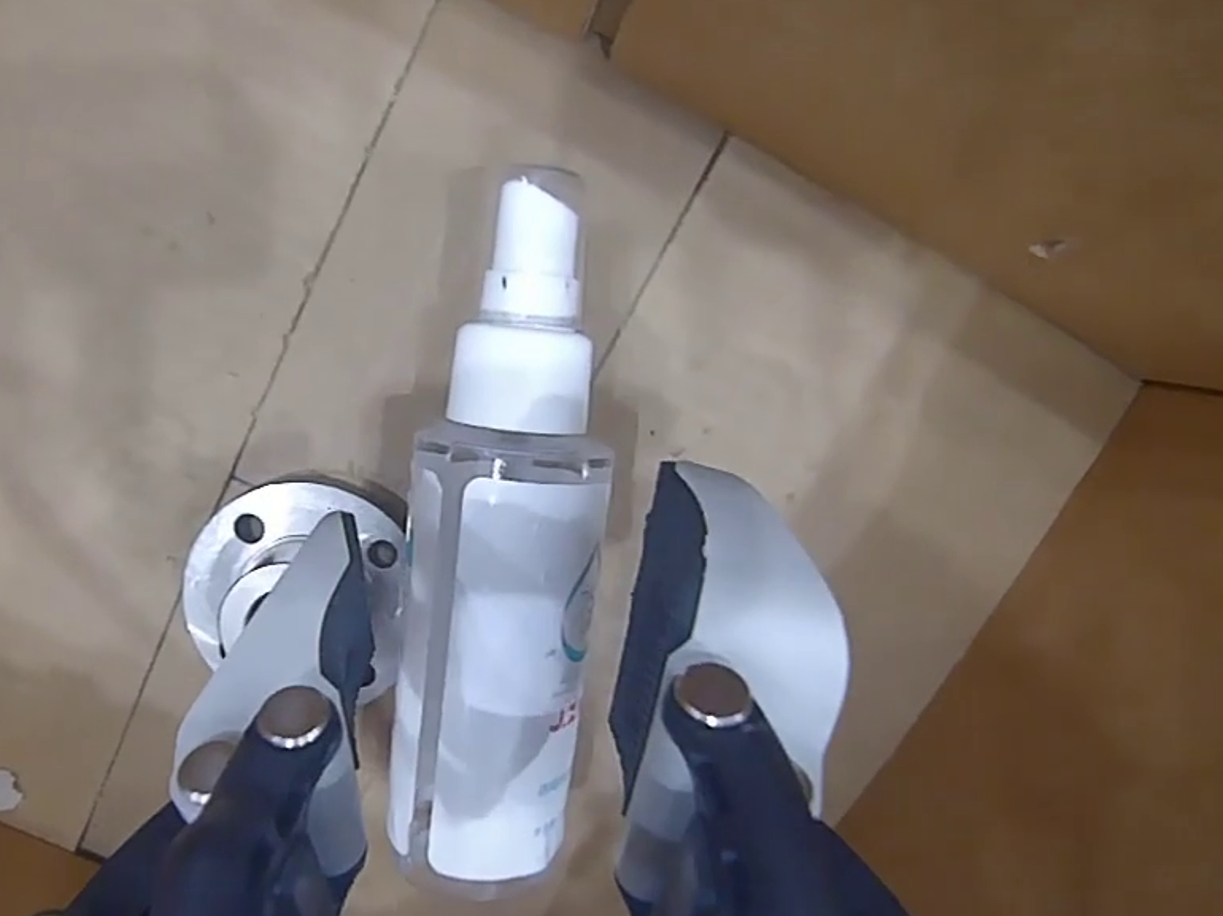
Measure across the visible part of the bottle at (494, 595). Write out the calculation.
True size ≈ 13.3 cm
Edges: (456, 890), (550, 170)
Size in the image = √((550 − 456)² + (890 − 170)²) = 726 px
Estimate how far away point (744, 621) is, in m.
0.096
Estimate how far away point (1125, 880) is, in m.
0.124
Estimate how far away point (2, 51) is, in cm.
14.2
